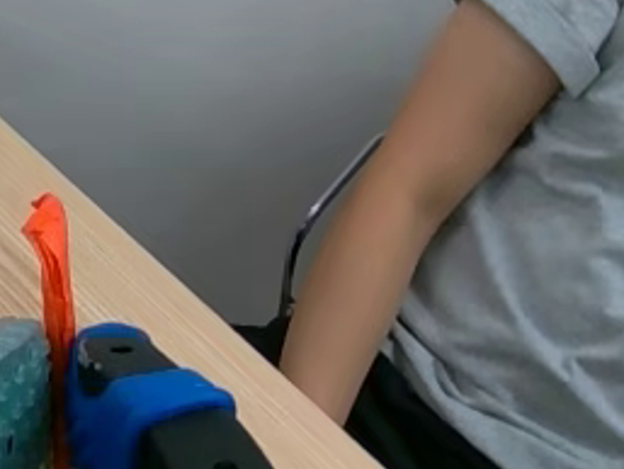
distance from camera to the point at x=348, y=57 = 1018 mm
the point at x=540, y=443 z distance from camera = 757 mm
deeper object, the point at x=421, y=103 vs the point at x=382, y=108 = The point at x=382, y=108
